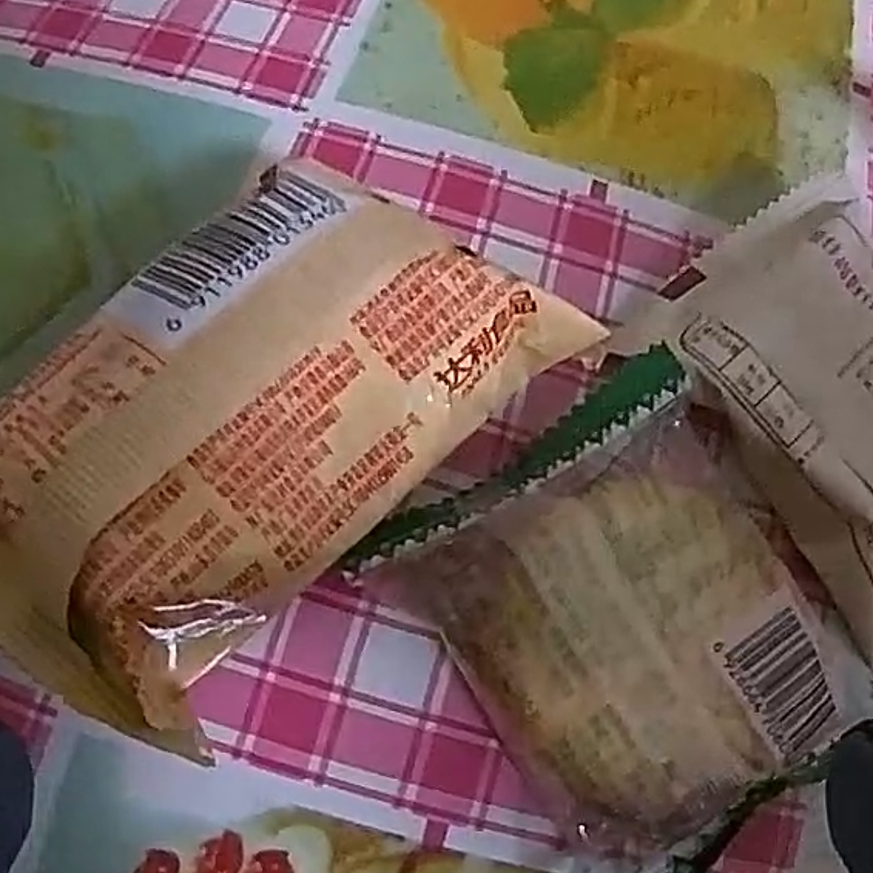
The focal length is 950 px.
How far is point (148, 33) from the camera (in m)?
0.189
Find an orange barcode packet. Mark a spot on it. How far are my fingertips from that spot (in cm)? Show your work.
Where the fingertips would meet: pixel (421, 700), depth ≈ 13.1 cm
Orange barcode packet: pixel (286, 374), depth ≈ 12.5 cm
Ahead = object depth - fingertip depth = 12.5 - 13.1 = -0.6 cm
Right of the fingertips ≈ -1.8 cm
Down from the fingertips ≈ -4.5 cm
Total distance = √(ahead² + right² + down²) = √((-0.6)² + (-1.8)² + (-4.5)²) = 4.9 cm
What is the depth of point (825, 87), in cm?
20.5
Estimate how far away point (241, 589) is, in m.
0.120
